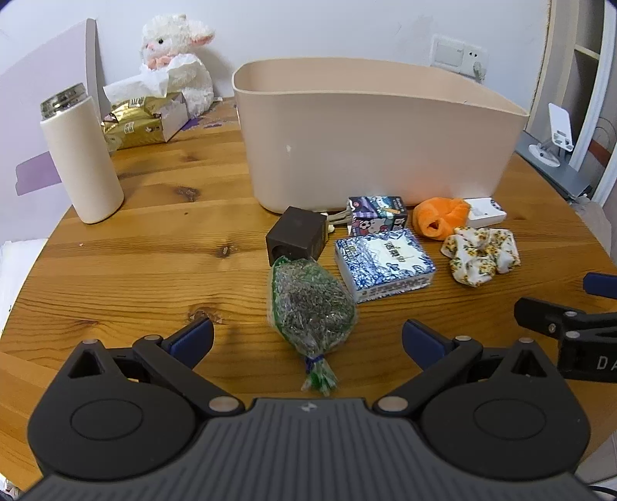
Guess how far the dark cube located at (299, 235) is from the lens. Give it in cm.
19.9 cm.
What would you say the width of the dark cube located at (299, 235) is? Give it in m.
That'd be about 0.046 m.
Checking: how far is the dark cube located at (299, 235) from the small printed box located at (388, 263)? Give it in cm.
Close to 6.5 cm.
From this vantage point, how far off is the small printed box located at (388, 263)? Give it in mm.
Close to 194 mm.
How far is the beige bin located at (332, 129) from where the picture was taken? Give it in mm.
About 191 mm from the camera.
